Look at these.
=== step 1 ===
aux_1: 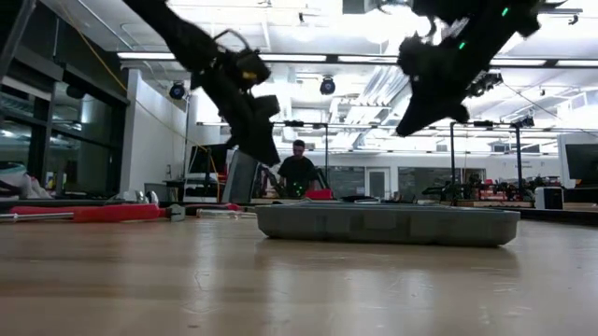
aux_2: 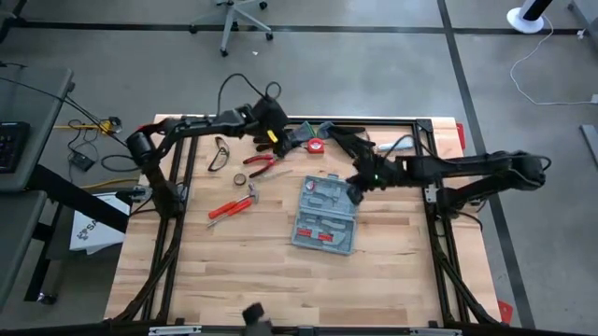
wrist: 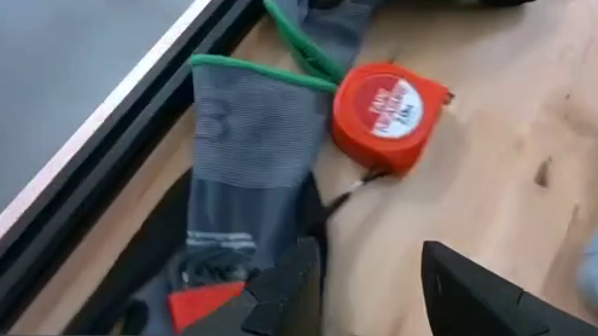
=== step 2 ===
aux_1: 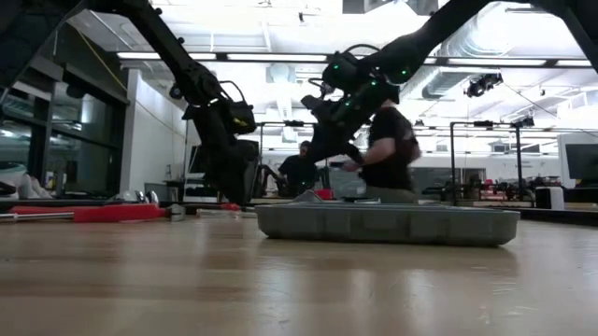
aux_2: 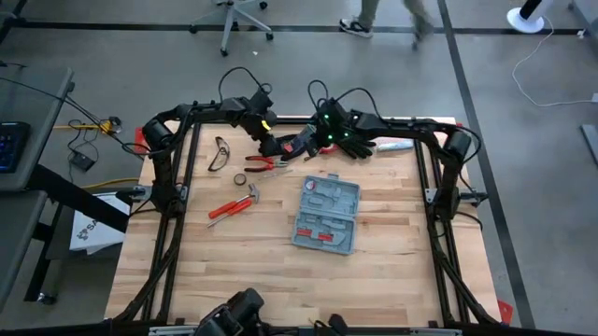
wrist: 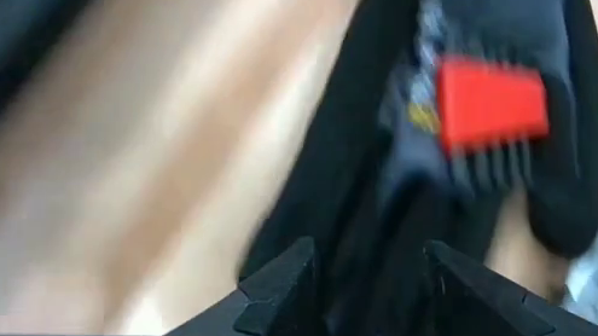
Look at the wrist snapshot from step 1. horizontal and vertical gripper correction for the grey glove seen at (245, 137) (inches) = 2.3 left, 0.4 up
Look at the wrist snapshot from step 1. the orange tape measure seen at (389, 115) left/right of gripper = right
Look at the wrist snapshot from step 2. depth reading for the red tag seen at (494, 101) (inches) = 4.9
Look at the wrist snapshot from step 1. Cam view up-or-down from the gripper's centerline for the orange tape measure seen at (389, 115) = up
